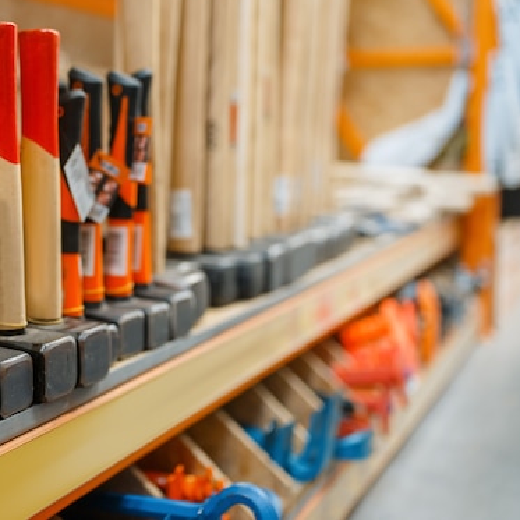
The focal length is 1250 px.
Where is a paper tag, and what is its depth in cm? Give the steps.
Location: (80, 181)
Edge pixels: (74, 147), (84, 220)
Size in the image = sqrt((84 - 74)^2 + (220 - 147)^2) = 74 px
Actual size: about 6.1 cm
Distance from the camera = focal length * actual size / size in the image = 1250 * 6.1 / 74 = 103.0 cm
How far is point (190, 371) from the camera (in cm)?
114.1
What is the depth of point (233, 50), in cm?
136.9
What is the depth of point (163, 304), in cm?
110.2
